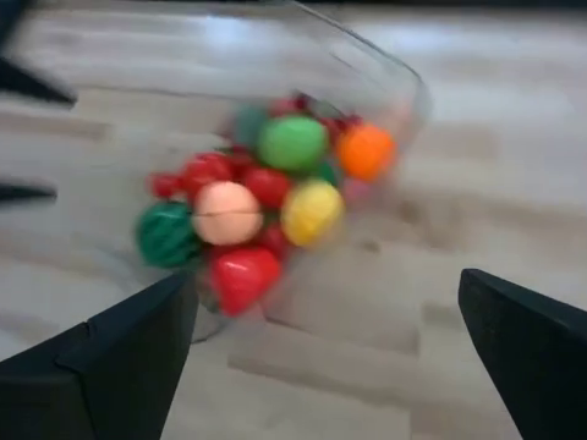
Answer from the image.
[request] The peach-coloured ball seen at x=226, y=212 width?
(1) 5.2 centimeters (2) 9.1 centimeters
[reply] 1
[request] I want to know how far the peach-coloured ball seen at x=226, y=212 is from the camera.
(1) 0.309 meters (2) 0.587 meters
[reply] 1
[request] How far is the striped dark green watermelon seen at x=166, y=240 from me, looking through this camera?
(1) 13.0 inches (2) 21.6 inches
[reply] 1
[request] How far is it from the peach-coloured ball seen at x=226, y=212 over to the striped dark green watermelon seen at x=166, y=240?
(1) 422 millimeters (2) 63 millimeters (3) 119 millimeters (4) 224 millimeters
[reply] 2
